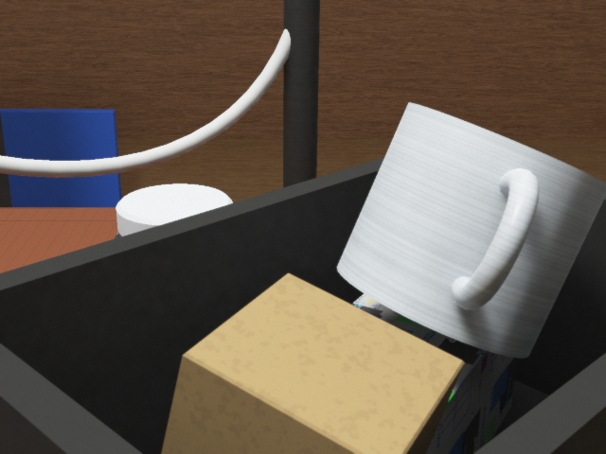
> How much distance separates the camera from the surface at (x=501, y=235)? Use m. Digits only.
0.270
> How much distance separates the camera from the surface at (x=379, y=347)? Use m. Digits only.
0.253
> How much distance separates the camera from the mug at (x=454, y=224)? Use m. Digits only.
0.307
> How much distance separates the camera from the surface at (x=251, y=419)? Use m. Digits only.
0.224
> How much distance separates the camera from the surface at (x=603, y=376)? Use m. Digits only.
0.244
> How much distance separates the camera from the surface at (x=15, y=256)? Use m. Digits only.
0.618
